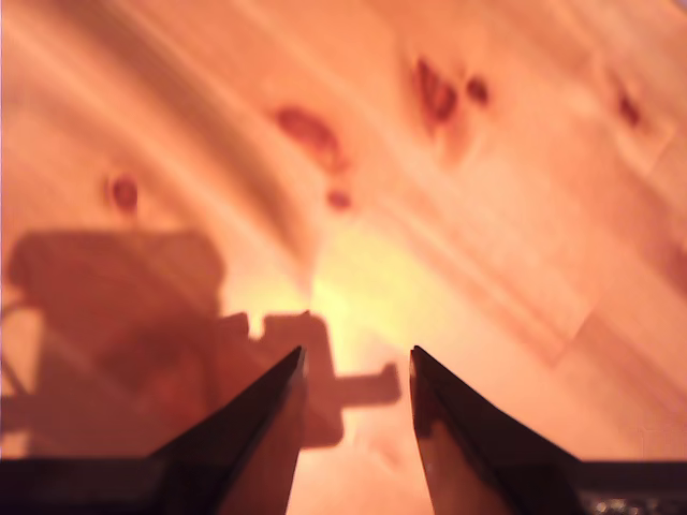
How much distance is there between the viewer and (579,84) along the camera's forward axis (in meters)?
0.306

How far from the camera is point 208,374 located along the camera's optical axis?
0.223 meters

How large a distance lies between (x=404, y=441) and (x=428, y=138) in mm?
162

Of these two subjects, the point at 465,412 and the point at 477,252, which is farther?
the point at 477,252

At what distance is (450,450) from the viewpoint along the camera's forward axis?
9.5 centimetres

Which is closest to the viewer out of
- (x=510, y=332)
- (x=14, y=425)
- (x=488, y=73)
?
(x=14, y=425)

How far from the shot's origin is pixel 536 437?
8.5cm

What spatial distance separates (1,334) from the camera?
8.08 inches

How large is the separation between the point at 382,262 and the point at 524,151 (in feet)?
0.369

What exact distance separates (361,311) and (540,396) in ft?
0.360

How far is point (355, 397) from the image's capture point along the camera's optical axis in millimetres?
238

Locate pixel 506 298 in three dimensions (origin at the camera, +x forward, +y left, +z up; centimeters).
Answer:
(26.8, -8.6, -2.1)

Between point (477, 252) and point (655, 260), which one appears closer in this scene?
point (477, 252)

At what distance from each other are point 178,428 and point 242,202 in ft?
0.356

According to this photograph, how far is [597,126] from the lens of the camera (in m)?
0.304

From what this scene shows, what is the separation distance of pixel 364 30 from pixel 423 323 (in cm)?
16.6

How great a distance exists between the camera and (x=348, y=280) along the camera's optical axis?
9.72 inches

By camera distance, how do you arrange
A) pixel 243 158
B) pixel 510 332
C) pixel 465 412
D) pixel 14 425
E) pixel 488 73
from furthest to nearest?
1. pixel 488 73
2. pixel 510 332
3. pixel 243 158
4. pixel 14 425
5. pixel 465 412

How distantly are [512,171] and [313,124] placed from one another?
118 millimetres

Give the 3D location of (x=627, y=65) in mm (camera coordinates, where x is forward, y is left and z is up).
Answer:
(319, -181, 127)

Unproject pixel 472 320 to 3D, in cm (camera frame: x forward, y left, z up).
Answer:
(26.1, -6.5, -3.2)

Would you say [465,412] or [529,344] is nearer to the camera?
[465,412]

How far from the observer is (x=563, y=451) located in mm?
82
